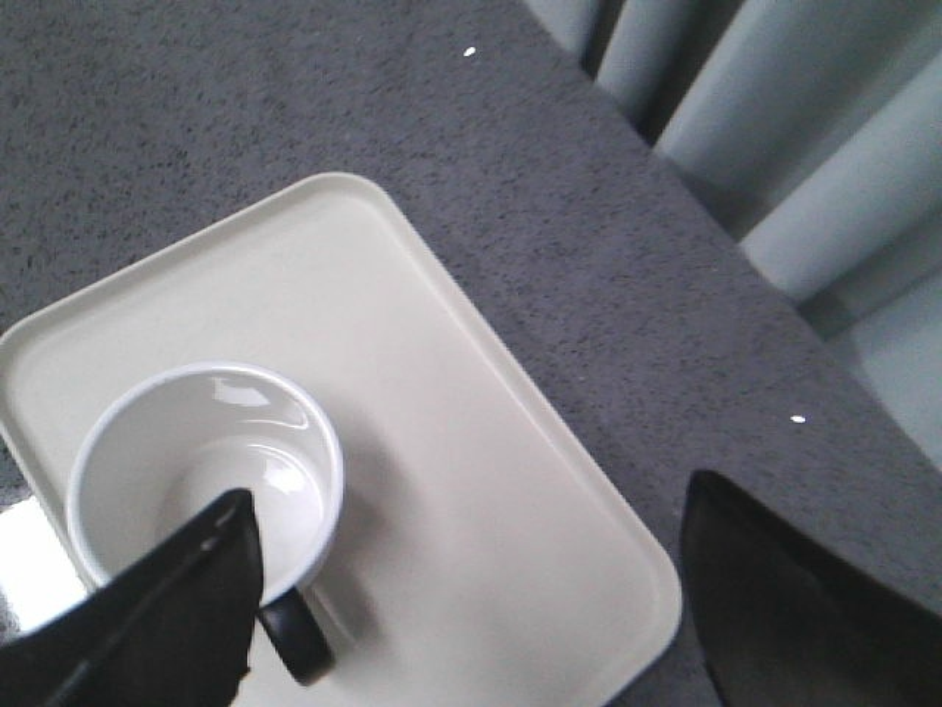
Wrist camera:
Prompt: From the fingertips, how far forward (along the gripper axis) is the mug at (200, 430)?
Response: About 18.4 centimeters.

Prompt: How far do I shift left or right to line up with the mug at (200, 430)?
Response: It's 11.8 centimeters to the left.

